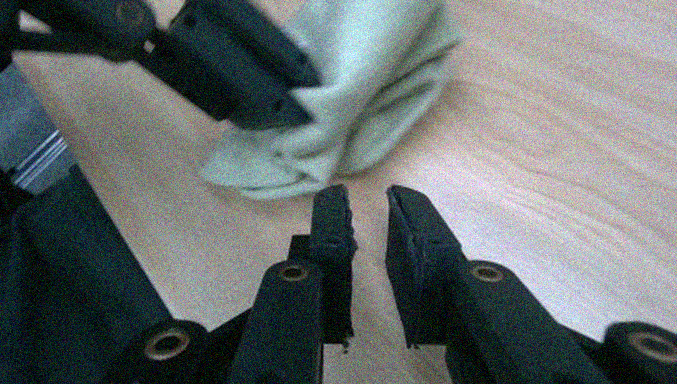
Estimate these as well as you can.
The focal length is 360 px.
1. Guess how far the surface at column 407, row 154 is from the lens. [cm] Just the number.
12.9
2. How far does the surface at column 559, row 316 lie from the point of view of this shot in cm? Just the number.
10.1
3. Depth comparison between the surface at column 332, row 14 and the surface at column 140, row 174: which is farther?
surface at column 140, row 174
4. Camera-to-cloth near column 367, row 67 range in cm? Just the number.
10.1
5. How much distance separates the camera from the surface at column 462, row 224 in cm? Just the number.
11.6
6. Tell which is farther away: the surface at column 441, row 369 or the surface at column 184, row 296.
surface at column 184, row 296
